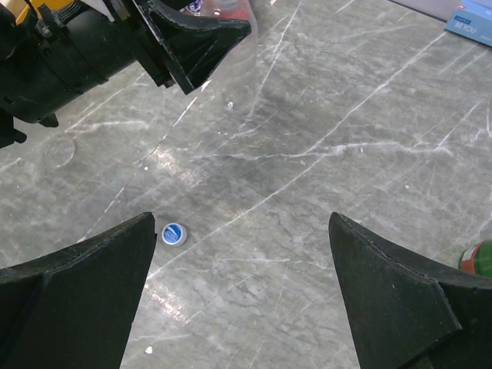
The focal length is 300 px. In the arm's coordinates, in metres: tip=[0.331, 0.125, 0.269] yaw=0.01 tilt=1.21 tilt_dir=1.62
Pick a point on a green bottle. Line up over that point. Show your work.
Green bottle: pixel (475, 260)
Going straight down, the gripper lands at: (271, 261)
Offset right in the image: about 0.225 m
Offset up in the image: about -0.004 m
Image right, in the arm's axes = (cos(yaw), sin(yaw)) = (cos(0.01), sin(0.01)) = (1.000, 0.010)
Image up, in the arm's axes = (-sin(yaw), cos(yaw)) = (-0.010, 1.000)
Move = offset right * image right + offset up * image up = 0.225 * (1.000, 0.010) + (-0.004) * (-0.010, 1.000) = (0.225, -0.002) m
Target = tip + move = (0.331, 0.125) + (0.225, -0.002) = (0.556, 0.123) m
Length of the move = sqrt(0.225^2 + (-0.002)^2) = 0.225 m
Lined up before the move (within 0.02 m)? 0.225 >= 0.02, so no
